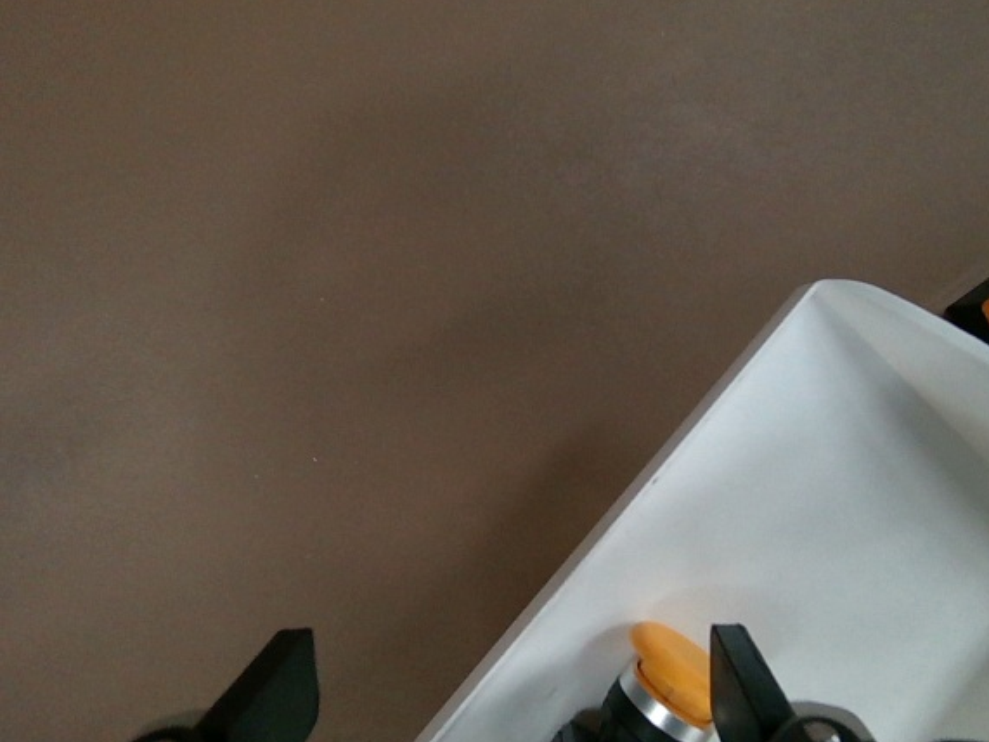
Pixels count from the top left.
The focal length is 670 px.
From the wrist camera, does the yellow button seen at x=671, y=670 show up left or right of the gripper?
The answer is right.

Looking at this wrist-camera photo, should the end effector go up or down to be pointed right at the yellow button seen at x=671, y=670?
Down, in the camera frame.

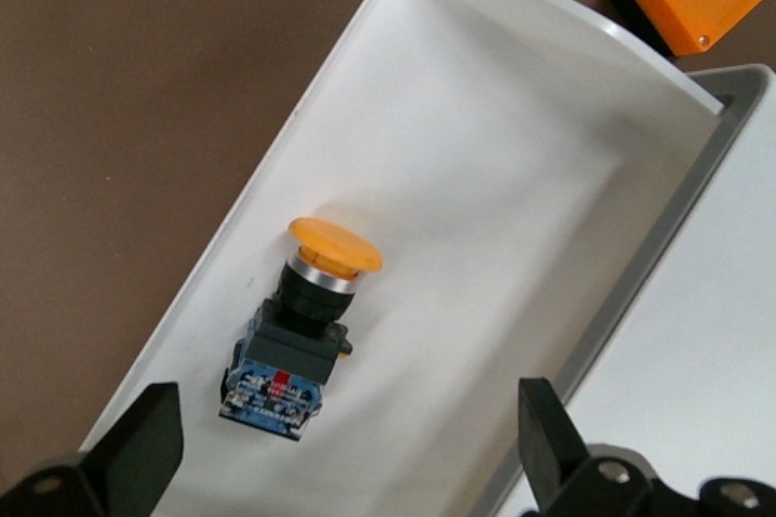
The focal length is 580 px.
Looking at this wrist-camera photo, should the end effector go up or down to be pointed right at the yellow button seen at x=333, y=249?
Up, in the camera frame.

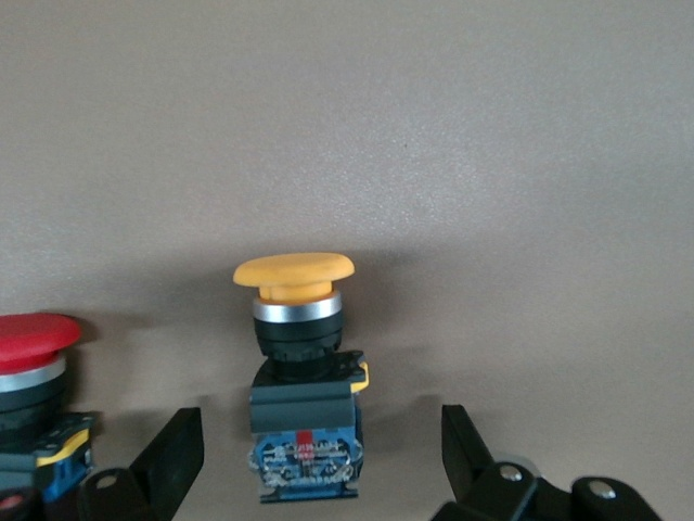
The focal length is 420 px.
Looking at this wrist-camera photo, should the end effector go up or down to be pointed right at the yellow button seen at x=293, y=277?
Up, in the camera frame.

